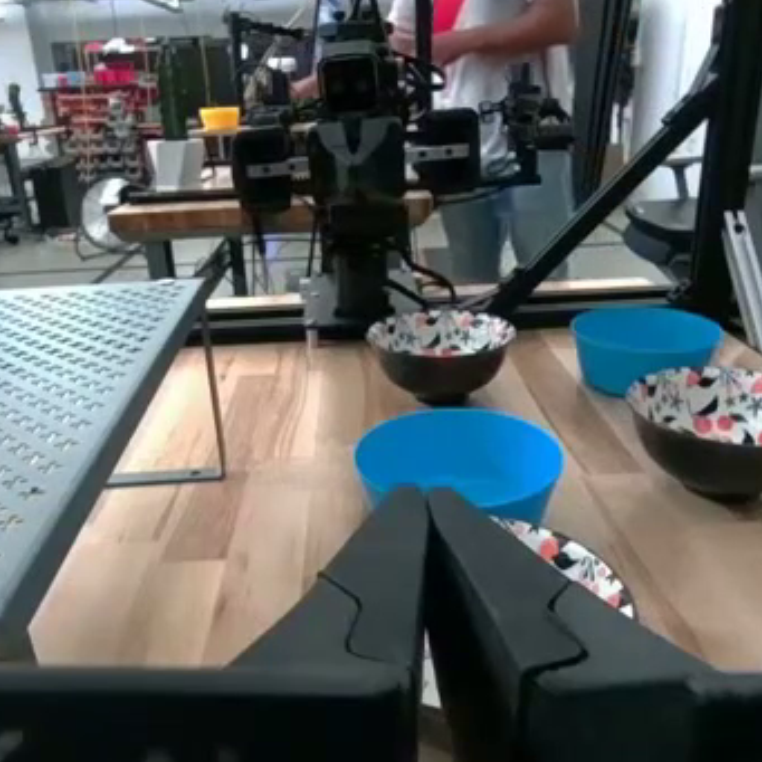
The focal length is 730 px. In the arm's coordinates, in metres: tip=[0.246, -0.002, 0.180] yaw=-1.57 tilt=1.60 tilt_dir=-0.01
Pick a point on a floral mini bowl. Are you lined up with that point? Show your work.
Floral mini bowl: at (736, 456)
Spot straight below the gripper: below the picture
Error right in the picture ≈ 0.188 m
Error up in the picture ≈ 0.269 m
Picture right, in the arm's axes = (cos(yaw), sin(yaw)) = (cos(-1.57), sin(-1.57)) = (0.001, -1.000)
Picture up, in the arm's axes = (-sin(yaw), cos(yaw)) = (1.000, 0.001)
Move = error right × picture right + error up × picture up = 0.188 × (0.001, -1.000) + 0.269 × (1.000, 0.001) = (0.269, -0.188) m
Target = tip + move = (0.246, -0.002) + (0.269, -0.188) = (0.515, -0.190) m
Distance to move = √(0.269² + (-0.188)²) = 0.328 m
Lined up (within 0.02 m)? 0.328 ≥ 0.02, so no
